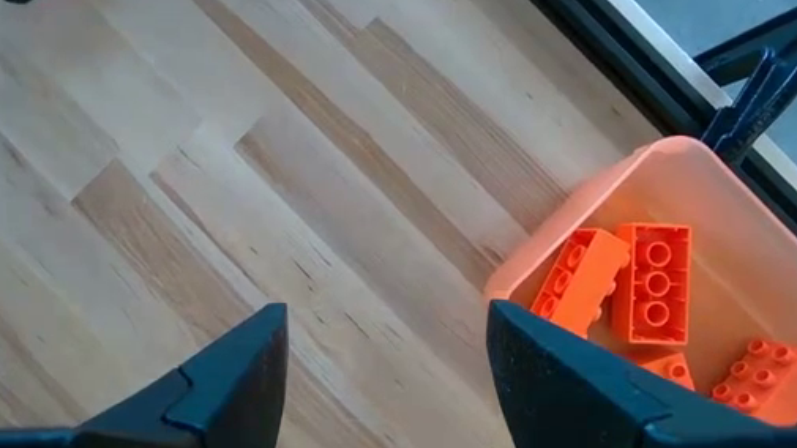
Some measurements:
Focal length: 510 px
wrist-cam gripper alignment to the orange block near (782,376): Right: 8.7 inches, down: 4.3 inches.
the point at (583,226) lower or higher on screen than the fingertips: Higher.
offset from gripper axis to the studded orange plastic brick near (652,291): Right: 6.2 inches, down: 2.8 inches.
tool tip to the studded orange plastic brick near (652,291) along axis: 6.1 inches.
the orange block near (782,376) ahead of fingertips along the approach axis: 5.1 inches.
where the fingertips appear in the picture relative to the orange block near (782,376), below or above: Above.
